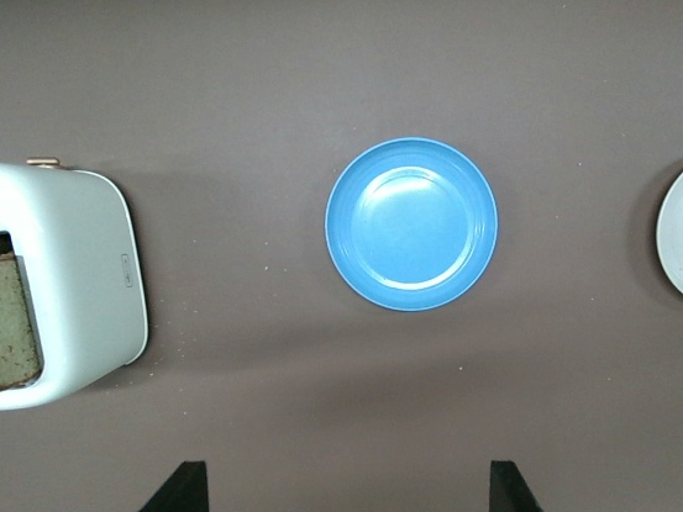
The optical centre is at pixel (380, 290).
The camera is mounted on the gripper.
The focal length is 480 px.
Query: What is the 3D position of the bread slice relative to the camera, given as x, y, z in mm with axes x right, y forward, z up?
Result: -310, 397, -57
